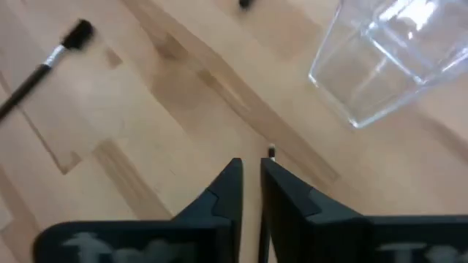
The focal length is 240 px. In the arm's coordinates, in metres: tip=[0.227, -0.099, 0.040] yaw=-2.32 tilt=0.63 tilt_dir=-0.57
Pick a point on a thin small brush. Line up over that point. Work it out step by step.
Thin small brush: pixel (80, 35)
Spot straight below the gripper: (259, 177)
Error right in the image ≈ -0.145 m
Error up in the image ≈ 0.118 m
Image right, in the arm's axes = (cos(yaw), sin(yaw)) = (cos(-2.32), sin(-2.32)) = (-0.681, -0.732)
Image up, in the arm's axes = (-sin(yaw), cos(yaw)) = (0.732, -0.681)
Move = error right * image right + error up * image up = -0.145 * (-0.681, -0.732) + 0.118 * (0.732, -0.681) = (0.185, 0.026) m
Target = tip + move = (0.227, -0.099) + (0.185, 0.026) = (0.412, -0.073) m
Length of the move = sqrt(0.185^2 + 0.026^2) = 0.187 m
Already lined up (within 0.02 m)? 0.187 >= 0.02, so no
